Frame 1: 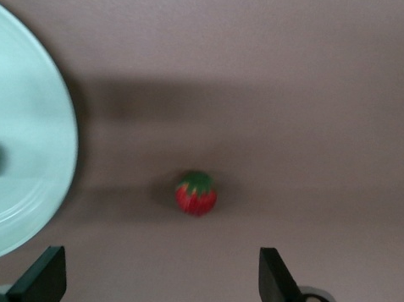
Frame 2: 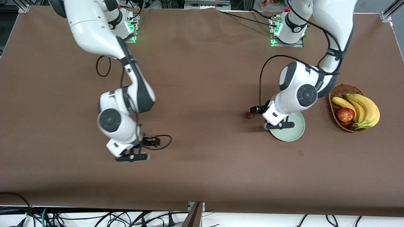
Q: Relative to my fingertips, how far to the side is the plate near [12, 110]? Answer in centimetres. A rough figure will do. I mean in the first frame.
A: My estimate is 11 centimeters left.
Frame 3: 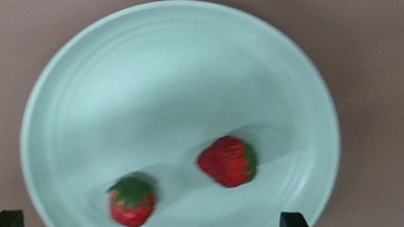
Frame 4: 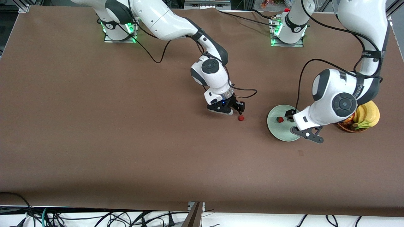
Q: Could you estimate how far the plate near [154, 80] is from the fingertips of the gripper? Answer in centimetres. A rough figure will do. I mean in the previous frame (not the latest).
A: Something like 13 centimeters.
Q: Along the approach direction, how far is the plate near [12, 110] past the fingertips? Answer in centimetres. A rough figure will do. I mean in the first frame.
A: Looks like 7 centimeters.
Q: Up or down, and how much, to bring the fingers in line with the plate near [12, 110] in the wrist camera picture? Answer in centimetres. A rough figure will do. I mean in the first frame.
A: 7 centimeters up in the tool frame.
